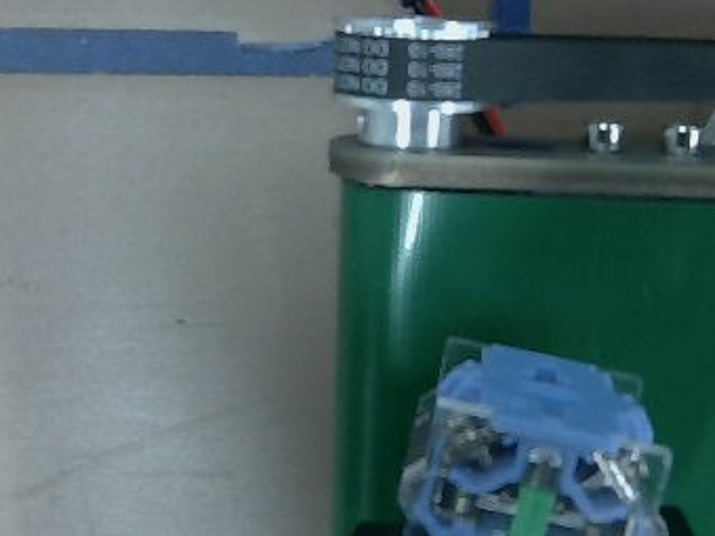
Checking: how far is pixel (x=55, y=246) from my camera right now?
23.7 cm
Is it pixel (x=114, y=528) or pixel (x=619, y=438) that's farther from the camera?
pixel (x=114, y=528)
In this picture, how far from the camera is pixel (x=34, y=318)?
24.3 cm
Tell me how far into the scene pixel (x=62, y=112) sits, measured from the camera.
22.8 cm
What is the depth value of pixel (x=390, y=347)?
16.7 cm
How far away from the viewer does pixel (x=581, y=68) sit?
15.9 cm
